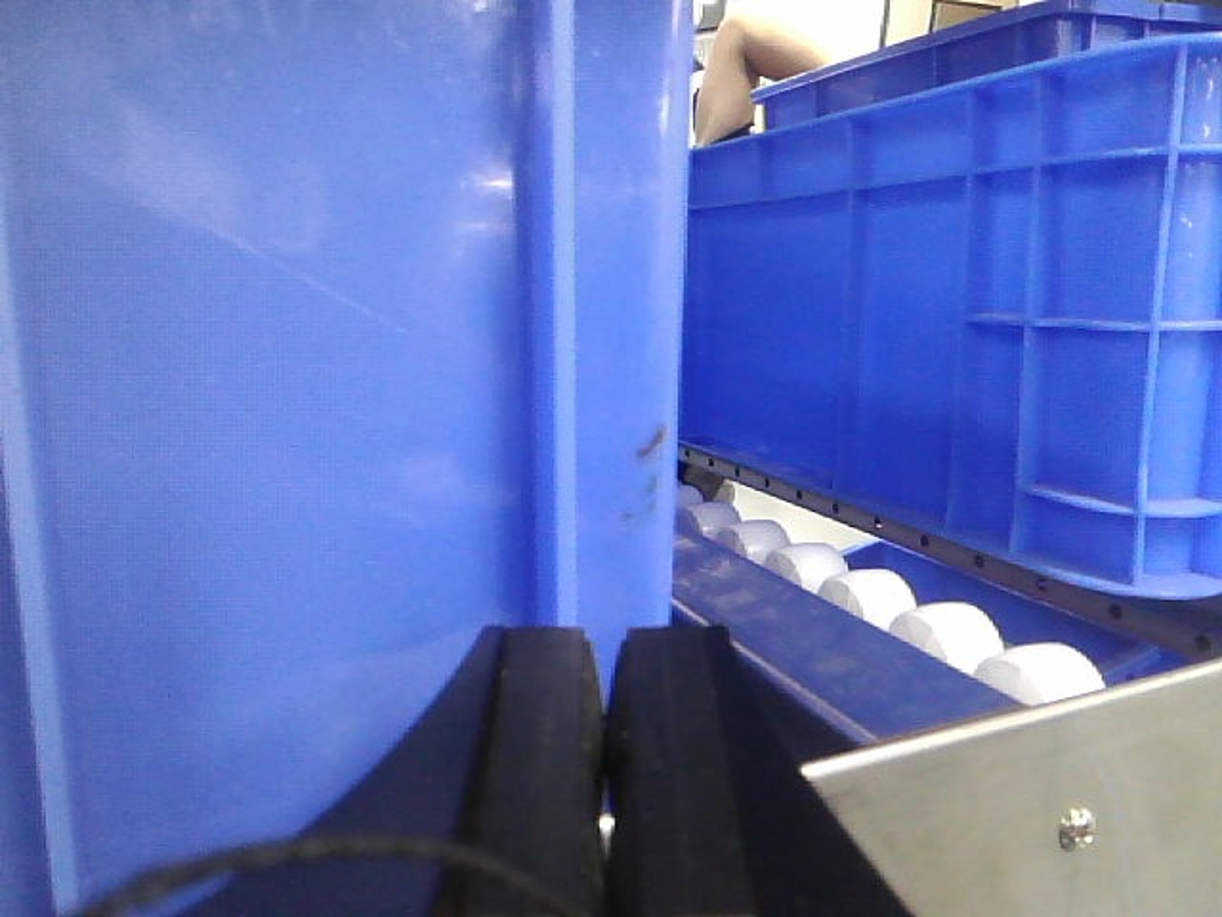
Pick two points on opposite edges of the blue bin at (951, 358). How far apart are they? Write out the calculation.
Real size: about 16.0 cm
Edge pixels: (951, 86), (951, 537)
Apparent size = 537 - 86 = 451 px
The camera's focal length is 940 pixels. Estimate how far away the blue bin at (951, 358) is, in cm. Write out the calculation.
Distance = focal length * real size / apparent size = 940 * 16.0 / 451 = 33.3 cm
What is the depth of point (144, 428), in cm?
16.9
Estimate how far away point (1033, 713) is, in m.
0.205
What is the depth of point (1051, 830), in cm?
20.9
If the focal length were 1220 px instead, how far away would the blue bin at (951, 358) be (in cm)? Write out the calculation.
Distance = focal length * real size / apparent size = 1220 * 16.0 / 451 = 43.3 cm
